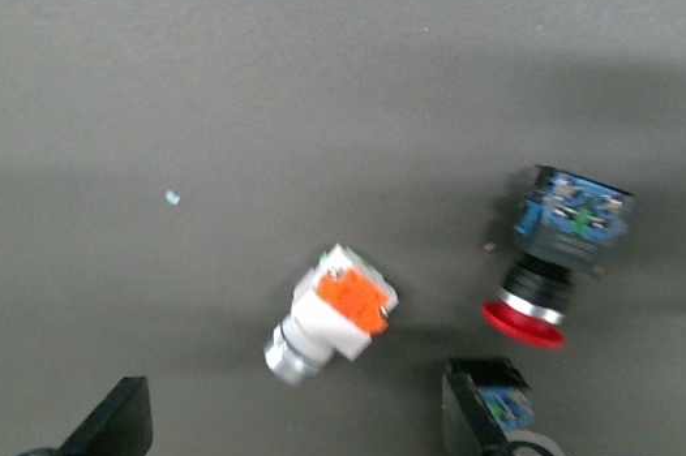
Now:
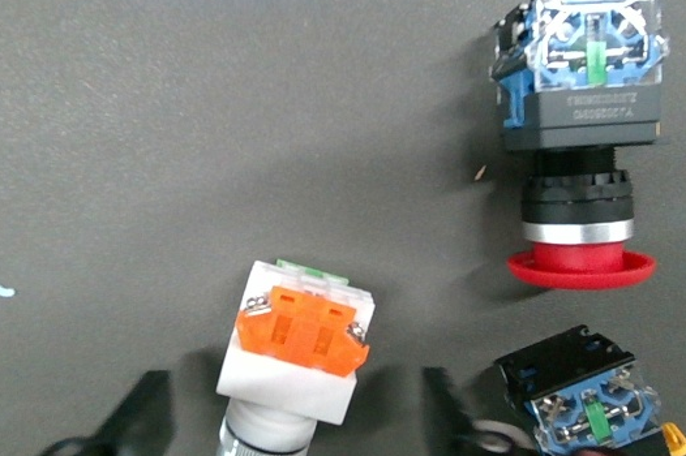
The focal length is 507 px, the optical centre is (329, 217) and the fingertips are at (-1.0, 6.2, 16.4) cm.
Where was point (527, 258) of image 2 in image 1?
[494, 308]
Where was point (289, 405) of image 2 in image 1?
[327, 336]
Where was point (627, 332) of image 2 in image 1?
[530, 373]
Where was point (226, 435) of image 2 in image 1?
[279, 337]
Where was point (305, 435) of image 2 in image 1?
[325, 357]
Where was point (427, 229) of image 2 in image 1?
[442, 265]
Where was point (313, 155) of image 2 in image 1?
[395, 193]
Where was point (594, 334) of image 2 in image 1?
[513, 367]
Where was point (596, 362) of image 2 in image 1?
[507, 383]
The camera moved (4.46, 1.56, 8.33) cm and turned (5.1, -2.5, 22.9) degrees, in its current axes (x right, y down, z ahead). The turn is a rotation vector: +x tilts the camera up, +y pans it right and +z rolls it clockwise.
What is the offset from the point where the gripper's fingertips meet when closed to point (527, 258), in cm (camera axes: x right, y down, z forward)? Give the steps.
Same point in image 1: (494, 308)
Lens distortion: small
Without the rotation = (494, 308) rotated by (-5.1, 2.5, -22.9) degrees = (553, 277)
Parallax in x = 553 − 527 = 26 px
Pixels from centre = 553 − 329 = 224 px
Depth = (focal length × move right − pixels from centre × move ahead) ÷ parallax = (507 × 4.46 − 224 × 8.33) ÷ 26 = (2261.22 − 1865.92) ÷ 26 = 395.3 ÷ 26 = 15.2 cm
Right of the camera = (x − centre x) × depth ÷ focal length = (527 − 329) × 15.2 ÷ 507 = 5.9 cm
Down from the camera = (y − centre y) × depth ÷ focal length = (258 − 217) × 15.2 ÷ 507 = 1.2 cm
From the fingertips = (right, down, depth) − fingertips = (5.9, 1.2, 15.2) − (-1.0, 6.2, 16.4) = (6.9, -5.0, -1.2) cm
Between the fingers? no
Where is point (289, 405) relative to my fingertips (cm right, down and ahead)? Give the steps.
Same point in image 1: (327, 336)
Lens distortion: small
Without the rotation = (327, 336) rotated by (-5.1, 2.5, -22.9) degrees = (406, 371)
Parallax in x = 406 − 289 = 117 px
Pixels from centre = 406 − 329 = 77 px
Depth = (focal length × move right − pixels from centre × move ahead) ÷ parallax = (507 × 4.46 − 77 × 8.33) ÷ 117 = (2261.22 − 641.41) ÷ 117 = 1619.81 ÷ 117 = 13.8 cm
Right of the camera = (x − centre x) × depth ÷ focal length = (289 − 329) × 13.8 ÷ 507 = -1.1 cm
Down from the camera = (y − centre y) × depth ÷ focal length = (405 − 217) × 13.8 ÷ 507 = 5.1 cm
From the fingertips = (right, down, depth) − fingertips = (-1.1, 5.1, 13.8) − (-1.0, 6.2, 16.4) = (-0.1, -1.1, -2.6) cm
Between the fingers? maybe
